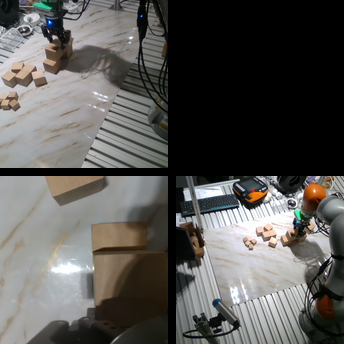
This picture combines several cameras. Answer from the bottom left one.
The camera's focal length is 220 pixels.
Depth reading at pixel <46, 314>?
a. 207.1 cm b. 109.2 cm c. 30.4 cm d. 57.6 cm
c
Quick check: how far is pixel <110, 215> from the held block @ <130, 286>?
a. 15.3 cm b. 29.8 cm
a
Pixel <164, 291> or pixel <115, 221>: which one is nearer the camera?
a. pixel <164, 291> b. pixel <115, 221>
a
